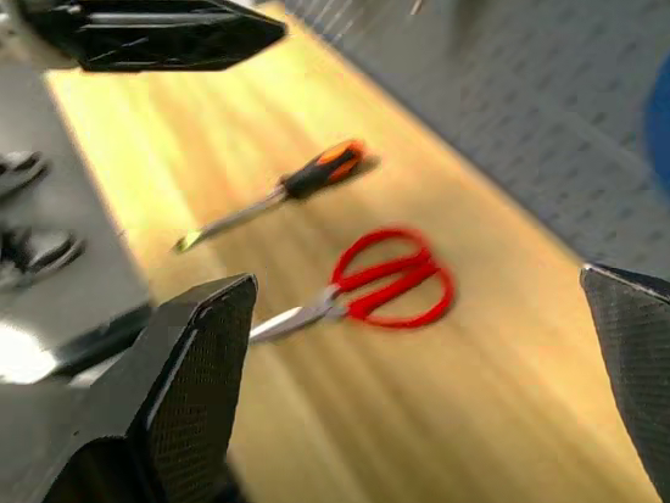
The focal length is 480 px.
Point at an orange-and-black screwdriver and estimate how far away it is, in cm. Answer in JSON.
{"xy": [335, 163], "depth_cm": 44.2}
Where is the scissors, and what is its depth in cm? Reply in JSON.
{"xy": [411, 269], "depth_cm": 37.9}
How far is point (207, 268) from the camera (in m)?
0.385
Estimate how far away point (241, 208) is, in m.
0.426
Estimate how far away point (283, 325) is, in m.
0.348
